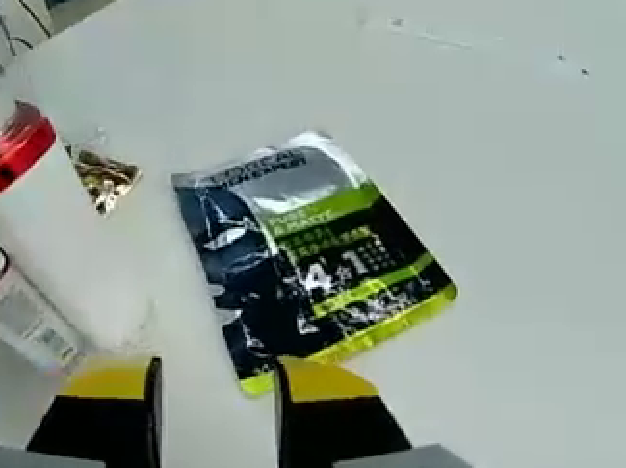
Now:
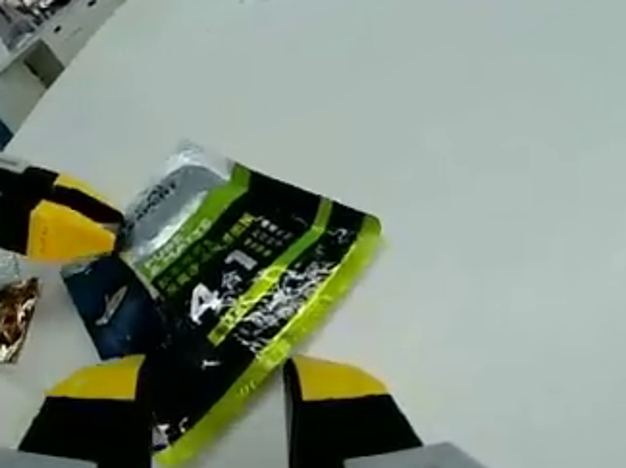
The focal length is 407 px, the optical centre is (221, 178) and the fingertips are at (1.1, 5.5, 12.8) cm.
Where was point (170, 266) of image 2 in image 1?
[292, 234]
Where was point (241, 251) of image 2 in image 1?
[355, 254]
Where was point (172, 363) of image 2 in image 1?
[280, 314]
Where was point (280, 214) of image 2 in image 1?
[391, 243]
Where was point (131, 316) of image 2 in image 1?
[244, 258]
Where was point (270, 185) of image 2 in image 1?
[391, 215]
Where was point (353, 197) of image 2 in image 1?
[445, 261]
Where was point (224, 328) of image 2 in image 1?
[327, 307]
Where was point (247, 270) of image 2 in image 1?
[358, 273]
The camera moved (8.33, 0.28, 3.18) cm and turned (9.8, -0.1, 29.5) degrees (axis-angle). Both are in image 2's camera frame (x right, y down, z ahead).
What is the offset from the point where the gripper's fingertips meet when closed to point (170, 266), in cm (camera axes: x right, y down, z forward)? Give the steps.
Same point in image 1: (292, 234)
Lens distortion: small
Corrected for the turn = (292, 234) rotated by (-9.8, 0.1, -29.5) degrees = (332, 260)
Parallax in x = 332 - 170 = 162 px
Pixels from centre = 332 - 221 = 111 px
Depth = (focal length × move right - pixels from centre × move ahead) / parallax = (407 × 8.33 - 111 × 3.18) / 162 = (3390.31 - 352.98) / 162 = 3037.33 / 162 = 18.7 cm
Right of the camera = (x - centre x) × depth / focal length = (170 - 221) × 18.7 / 407 = -2.3 cm
Down from the camera = (y - centre y) × depth / focal length = (266 - 178) × 18.7 / 407 = 4.0 cm
From the fingertips = (right, down, depth) - fingertips = (-2.3, 4.0, 18.7) - (1.1, 5.5, 12.8) = (-3.4, -1.5, 5.9) cm
If I closed now, would that point be between the fingertips? no
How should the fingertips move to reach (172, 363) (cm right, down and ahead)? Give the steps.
Same point in image 1: (280, 314)
Lens distortion: large, but it has little effect on this depth
Corrected for the turn = (280, 314) rotated by (-9.8, 0.1, -29.5) degrees = (366, 342)
Parallax in x = 366 - 172 = 194 px
Pixels from centre = 366 - 221 = 145 px
Depth = (focal length × move right - pixels from centre × move ahead) / parallax = (407 × 8.33 - 145 × 3.18) / 194 = (3390.31 - 461.1) / 194 = 2929.21 / 194 = 15.1 cm
Right of the camera ≈ -2.0 cm
Down from the camera ≈ 7.5 cm
From the fingertips = (right, down, depth) - fingertips = (-2.0, 7.5, 15.1) - (1.1, 5.5, 12.8) = (-3.1, 2.0, 2.3) cm
If I closed now, would that point be between the fingertips? no
